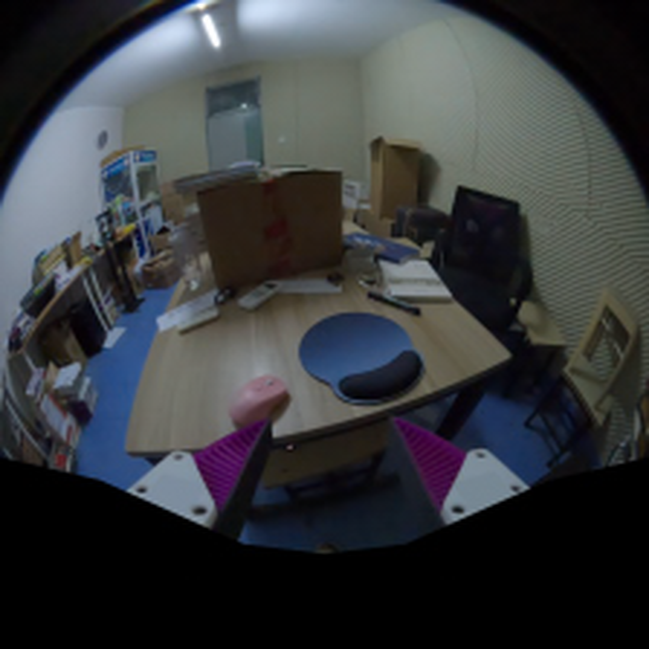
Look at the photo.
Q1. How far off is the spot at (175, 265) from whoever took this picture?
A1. 2406 mm

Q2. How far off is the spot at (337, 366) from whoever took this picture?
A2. 461 mm

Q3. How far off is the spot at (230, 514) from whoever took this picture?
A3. 71 mm

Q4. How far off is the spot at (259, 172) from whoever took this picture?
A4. 622 mm

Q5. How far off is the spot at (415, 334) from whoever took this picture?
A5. 526 mm

